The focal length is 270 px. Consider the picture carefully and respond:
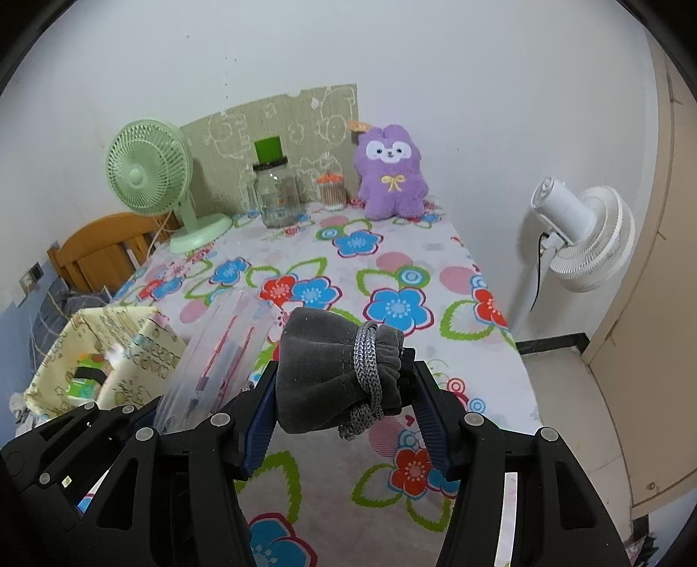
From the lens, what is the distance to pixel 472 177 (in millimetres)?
590

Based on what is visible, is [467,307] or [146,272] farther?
[146,272]

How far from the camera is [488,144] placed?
53.2cm

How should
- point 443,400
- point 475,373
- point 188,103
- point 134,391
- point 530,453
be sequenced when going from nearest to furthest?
point 530,453 → point 443,400 → point 134,391 → point 475,373 → point 188,103

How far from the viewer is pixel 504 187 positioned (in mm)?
591

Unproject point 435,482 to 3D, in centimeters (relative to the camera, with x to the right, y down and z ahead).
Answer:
(6.6, 14.8, 15.3)

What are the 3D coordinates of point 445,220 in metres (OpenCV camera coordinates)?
(0.191, -0.126, 0.496)

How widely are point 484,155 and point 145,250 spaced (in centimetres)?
104.1

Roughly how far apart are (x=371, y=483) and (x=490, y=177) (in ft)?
2.267

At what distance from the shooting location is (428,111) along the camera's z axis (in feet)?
1.655

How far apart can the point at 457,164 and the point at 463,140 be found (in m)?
0.065

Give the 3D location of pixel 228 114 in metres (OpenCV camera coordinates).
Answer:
(-0.290, -0.417, 0.513)

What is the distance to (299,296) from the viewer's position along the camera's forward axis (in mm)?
349

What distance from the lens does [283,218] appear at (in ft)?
1.734

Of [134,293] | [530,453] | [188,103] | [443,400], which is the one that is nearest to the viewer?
[530,453]

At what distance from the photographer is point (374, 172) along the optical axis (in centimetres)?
49.1

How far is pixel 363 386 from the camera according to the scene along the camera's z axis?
0.298 ft

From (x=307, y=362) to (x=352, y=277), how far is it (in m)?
0.272

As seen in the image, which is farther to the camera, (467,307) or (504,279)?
(504,279)

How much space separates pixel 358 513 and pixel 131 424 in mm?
160

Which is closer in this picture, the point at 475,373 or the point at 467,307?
the point at 475,373

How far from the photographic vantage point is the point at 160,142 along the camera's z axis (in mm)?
355

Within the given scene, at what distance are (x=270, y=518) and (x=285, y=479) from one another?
37 millimetres
